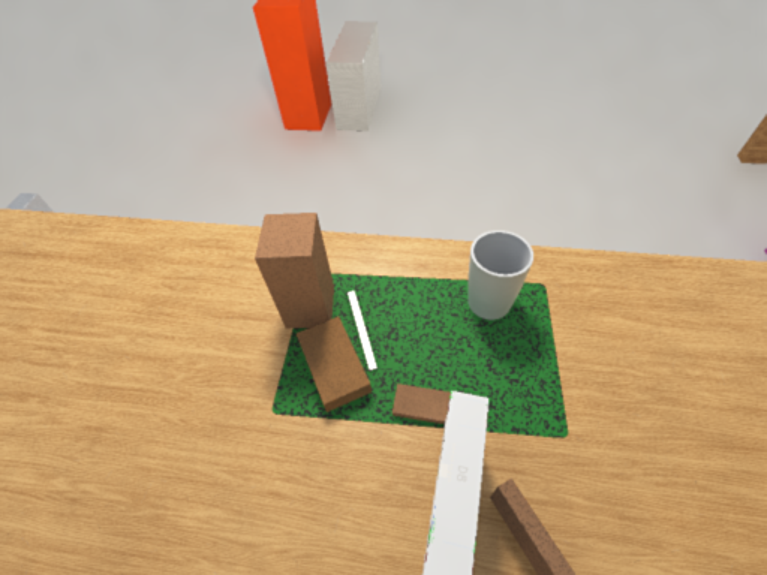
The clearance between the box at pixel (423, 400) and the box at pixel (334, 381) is 3.2 centimetres.
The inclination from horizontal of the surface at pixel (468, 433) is 0°.
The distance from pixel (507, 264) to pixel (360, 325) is 22.9 centimetres.
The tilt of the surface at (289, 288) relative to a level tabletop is 90°.
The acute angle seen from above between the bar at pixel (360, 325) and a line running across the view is 75°.
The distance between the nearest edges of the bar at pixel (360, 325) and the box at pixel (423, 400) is 3.9 centimetres.
